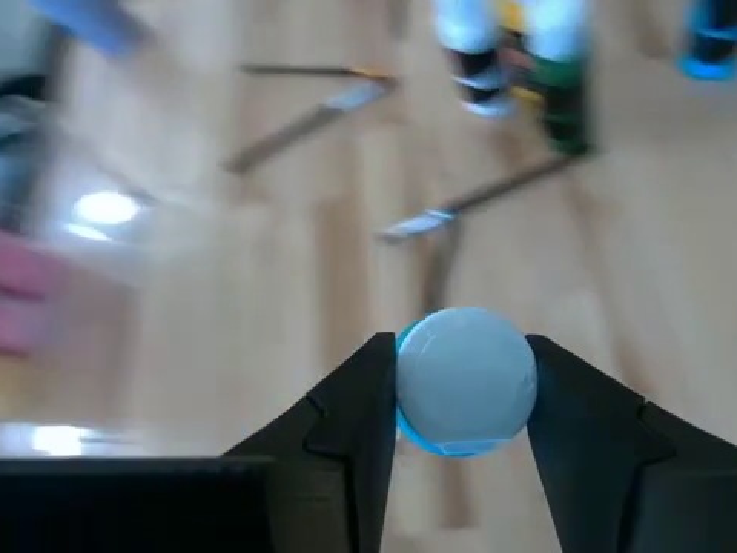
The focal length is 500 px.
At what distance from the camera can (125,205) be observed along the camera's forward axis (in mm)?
470

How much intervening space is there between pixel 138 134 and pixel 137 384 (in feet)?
0.841

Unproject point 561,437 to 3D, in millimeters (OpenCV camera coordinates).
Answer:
(32, 27, 79)

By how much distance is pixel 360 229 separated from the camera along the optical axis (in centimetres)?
35.4

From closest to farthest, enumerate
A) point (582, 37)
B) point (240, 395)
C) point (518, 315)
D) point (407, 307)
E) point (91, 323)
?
point (582, 37), point (518, 315), point (407, 307), point (240, 395), point (91, 323)

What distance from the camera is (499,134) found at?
0.337 m

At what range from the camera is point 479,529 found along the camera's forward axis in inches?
9.83

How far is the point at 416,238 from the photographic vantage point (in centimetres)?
33.2

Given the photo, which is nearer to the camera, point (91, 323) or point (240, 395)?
point (240, 395)

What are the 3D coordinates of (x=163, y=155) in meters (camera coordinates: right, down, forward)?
(-0.187, -0.111, 0.477)

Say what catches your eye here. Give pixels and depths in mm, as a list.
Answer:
- white cap (465, 381): 87 mm

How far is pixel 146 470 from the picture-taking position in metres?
0.036

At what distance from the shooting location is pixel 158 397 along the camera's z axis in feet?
1.208

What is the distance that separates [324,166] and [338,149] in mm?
17

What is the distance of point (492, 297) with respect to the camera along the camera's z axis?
0.294 m

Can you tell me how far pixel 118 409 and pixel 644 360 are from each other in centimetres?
35.5

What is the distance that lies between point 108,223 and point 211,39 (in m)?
0.214

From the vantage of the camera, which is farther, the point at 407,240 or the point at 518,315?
the point at 407,240
